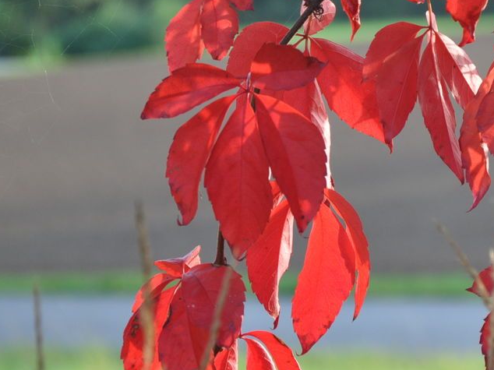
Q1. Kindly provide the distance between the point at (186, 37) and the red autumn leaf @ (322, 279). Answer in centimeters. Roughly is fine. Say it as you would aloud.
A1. Twenty-two centimetres

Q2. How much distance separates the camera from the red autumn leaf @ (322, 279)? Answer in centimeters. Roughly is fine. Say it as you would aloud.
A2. One hundred three centimetres

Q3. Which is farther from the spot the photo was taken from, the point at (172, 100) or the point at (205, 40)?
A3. The point at (205, 40)

